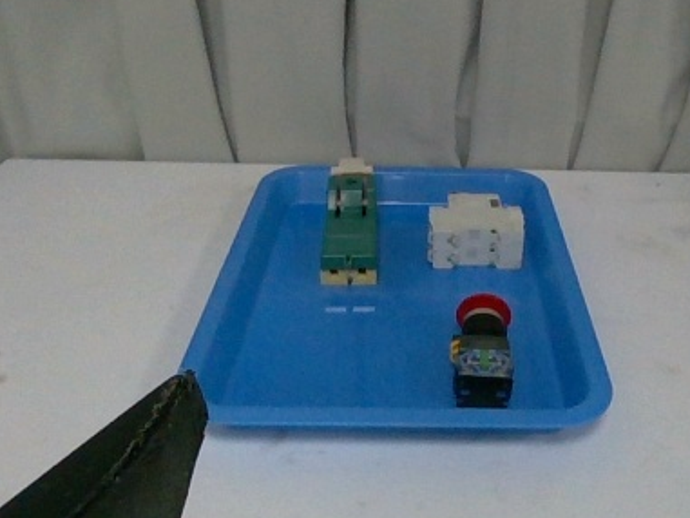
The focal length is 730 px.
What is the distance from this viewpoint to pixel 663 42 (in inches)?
24.93

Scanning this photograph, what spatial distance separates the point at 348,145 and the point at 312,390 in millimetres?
322

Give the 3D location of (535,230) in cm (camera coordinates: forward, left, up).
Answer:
(60.6, -16.3, 2.4)

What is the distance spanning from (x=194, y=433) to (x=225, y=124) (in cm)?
67.5

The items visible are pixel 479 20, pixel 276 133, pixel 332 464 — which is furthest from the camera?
pixel 276 133

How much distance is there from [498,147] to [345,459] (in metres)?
0.397

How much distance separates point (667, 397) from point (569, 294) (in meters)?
0.096

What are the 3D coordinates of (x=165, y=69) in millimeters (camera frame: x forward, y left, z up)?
(704, 170, 181)

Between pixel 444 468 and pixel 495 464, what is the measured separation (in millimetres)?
30

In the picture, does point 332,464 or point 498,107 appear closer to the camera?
point 332,464

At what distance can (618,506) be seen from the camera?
395mm

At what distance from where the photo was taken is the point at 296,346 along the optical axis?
1.727ft

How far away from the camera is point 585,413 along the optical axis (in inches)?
16.48

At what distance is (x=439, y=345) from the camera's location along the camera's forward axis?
51.7cm

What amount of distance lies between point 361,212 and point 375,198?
0.022m

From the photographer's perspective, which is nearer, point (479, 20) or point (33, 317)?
point (33, 317)

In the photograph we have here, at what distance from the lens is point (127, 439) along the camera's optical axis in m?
0.086

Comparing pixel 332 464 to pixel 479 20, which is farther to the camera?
pixel 479 20

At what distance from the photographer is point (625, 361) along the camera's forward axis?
493 mm

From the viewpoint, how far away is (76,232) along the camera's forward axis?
0.676 metres

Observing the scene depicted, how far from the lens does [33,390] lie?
0.503m

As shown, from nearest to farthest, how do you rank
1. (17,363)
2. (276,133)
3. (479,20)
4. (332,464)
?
(332,464)
(17,363)
(479,20)
(276,133)

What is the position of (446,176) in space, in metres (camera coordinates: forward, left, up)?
(0.685, -0.098, 0.079)
